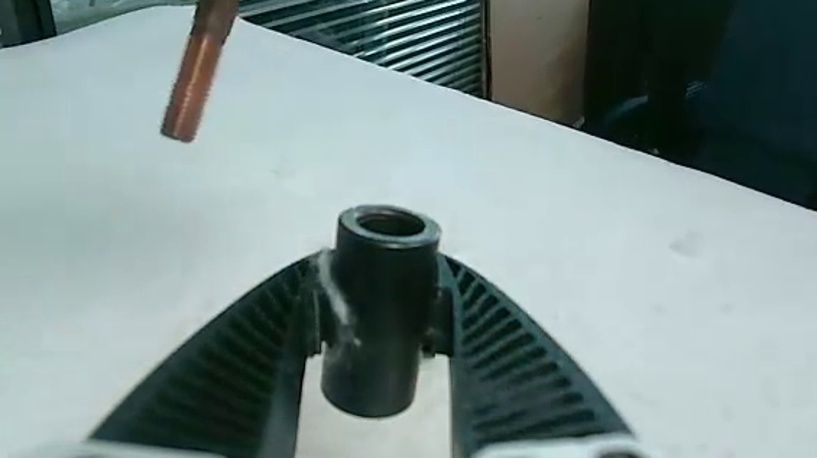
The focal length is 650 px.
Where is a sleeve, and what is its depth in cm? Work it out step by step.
Location: (382, 295)
Edge pixels: (374, 417), (380, 206)
Size in the image = √((380 - 374)² + (417 - 206)²) = 211 px
Real size ≈ 4.2 cm
Depth = focal length × real size / size in the image = 650 × 4.2 / 211 = 12.9 cm
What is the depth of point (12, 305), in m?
0.318
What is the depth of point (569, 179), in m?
0.457
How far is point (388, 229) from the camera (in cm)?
13.5
